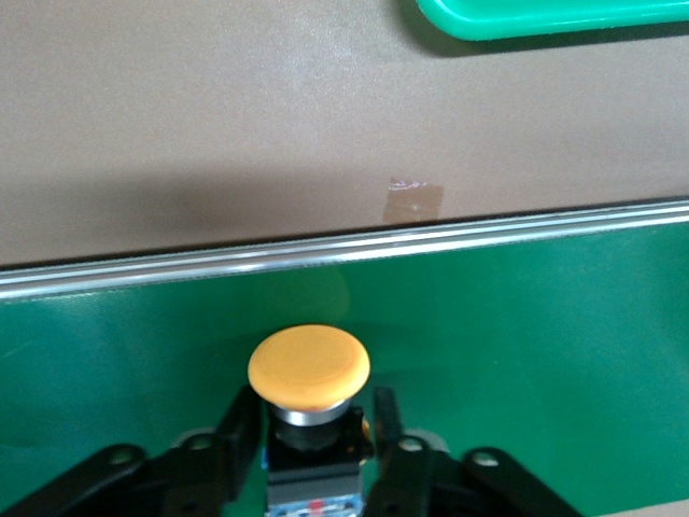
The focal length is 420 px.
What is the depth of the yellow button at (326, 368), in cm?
13.7
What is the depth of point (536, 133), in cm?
21.4
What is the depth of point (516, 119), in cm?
21.0
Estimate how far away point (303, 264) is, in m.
0.14
